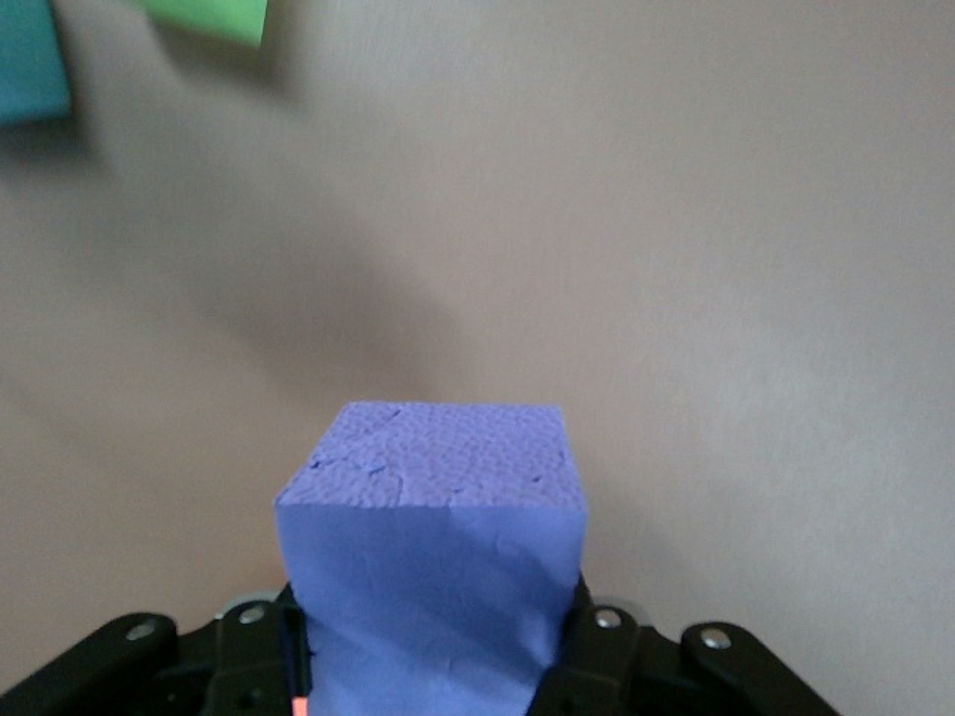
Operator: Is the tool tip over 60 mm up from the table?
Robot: yes
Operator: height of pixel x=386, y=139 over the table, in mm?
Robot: 0 mm
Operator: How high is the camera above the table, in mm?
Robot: 290 mm
